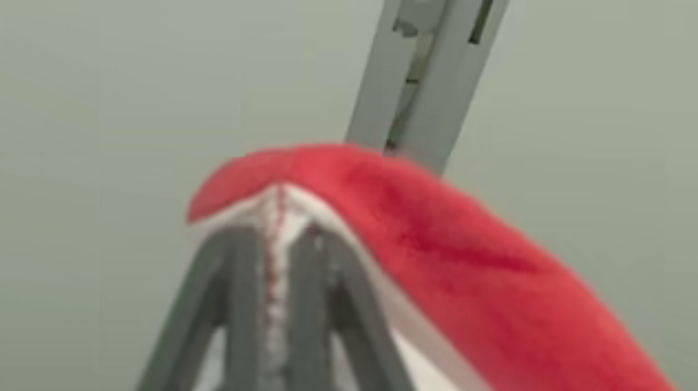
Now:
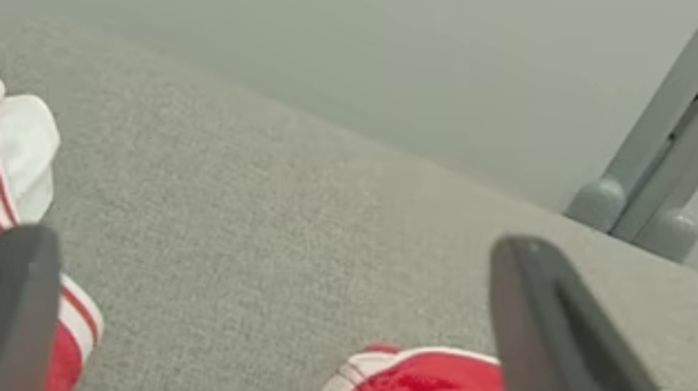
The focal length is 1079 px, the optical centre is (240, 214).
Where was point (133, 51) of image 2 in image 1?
out of view
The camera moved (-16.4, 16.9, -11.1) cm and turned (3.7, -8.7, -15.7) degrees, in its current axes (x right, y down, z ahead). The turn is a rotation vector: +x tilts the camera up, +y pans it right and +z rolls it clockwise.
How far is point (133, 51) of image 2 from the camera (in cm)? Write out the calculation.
In image 1: out of view, so can't triangulate
Depth by eye ≈ 52.0 cm
